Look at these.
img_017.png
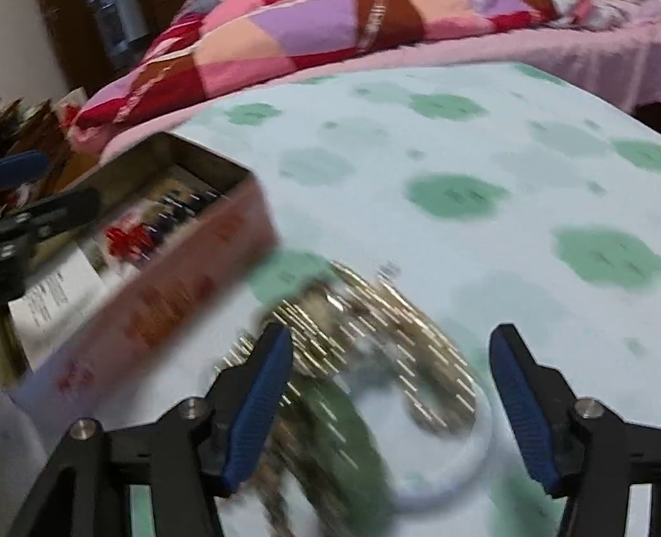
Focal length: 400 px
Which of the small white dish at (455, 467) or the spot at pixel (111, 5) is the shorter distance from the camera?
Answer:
the small white dish at (455, 467)
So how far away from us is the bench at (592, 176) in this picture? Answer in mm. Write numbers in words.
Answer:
two hundred twenty-five millimetres
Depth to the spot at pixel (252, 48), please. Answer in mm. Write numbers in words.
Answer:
eight hundred millimetres
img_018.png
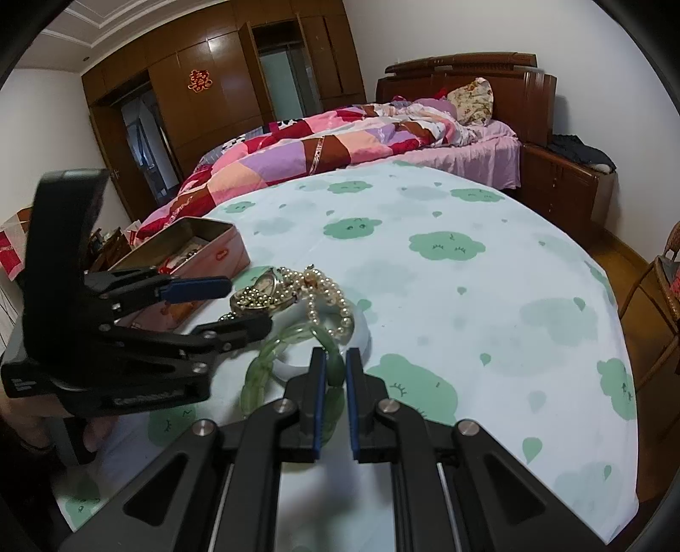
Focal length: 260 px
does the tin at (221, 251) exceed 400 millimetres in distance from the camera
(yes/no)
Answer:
no
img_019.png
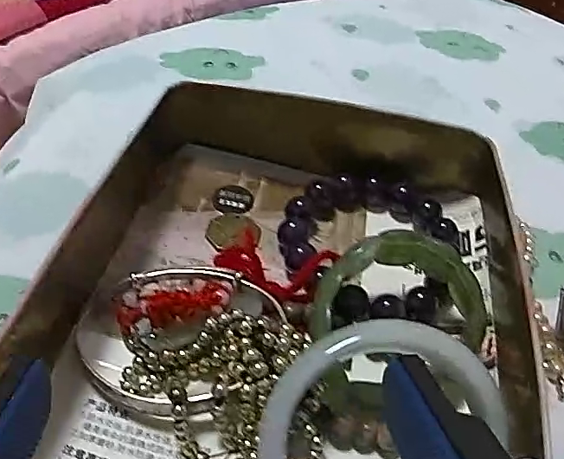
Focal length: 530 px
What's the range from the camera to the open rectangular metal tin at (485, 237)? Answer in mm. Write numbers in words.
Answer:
two hundred nineteen millimetres
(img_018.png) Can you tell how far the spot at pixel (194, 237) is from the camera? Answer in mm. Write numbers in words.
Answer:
three hundred fifty-one millimetres
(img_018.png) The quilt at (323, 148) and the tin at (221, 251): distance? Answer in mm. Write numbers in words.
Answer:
eight hundred seventy millimetres
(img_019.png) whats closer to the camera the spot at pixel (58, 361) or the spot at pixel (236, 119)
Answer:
the spot at pixel (58, 361)
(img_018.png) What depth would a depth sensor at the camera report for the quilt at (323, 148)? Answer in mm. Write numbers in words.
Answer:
nine hundred thirty-five millimetres
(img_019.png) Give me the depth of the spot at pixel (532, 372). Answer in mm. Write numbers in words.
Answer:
one hundred forty millimetres
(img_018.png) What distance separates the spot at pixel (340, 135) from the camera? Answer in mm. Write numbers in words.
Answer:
nine hundred ninety-seven millimetres
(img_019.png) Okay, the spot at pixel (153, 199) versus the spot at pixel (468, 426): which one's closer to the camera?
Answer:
the spot at pixel (468, 426)
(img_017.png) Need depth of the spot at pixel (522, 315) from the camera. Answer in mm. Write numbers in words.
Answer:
one hundred seventy-nine millimetres
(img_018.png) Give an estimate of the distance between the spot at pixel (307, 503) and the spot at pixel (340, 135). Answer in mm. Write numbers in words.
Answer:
one thousand one hundred ninety-three millimetres
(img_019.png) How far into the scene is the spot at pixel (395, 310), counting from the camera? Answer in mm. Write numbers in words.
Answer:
one hundred ninety millimetres
